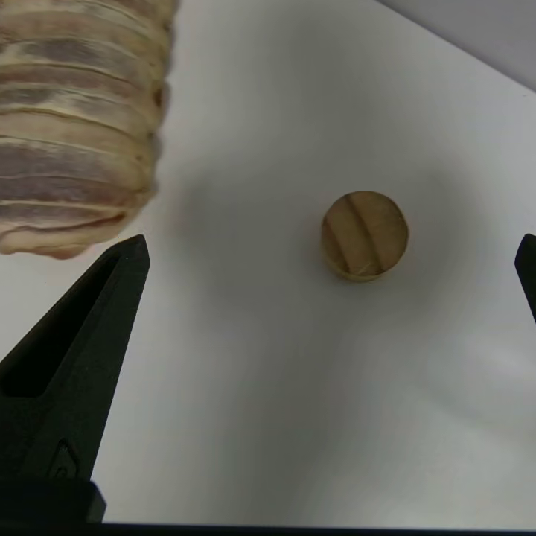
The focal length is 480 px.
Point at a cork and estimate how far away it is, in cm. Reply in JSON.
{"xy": [362, 224], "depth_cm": 18.0}
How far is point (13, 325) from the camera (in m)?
0.20
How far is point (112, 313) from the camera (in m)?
0.10
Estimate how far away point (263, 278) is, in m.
0.20
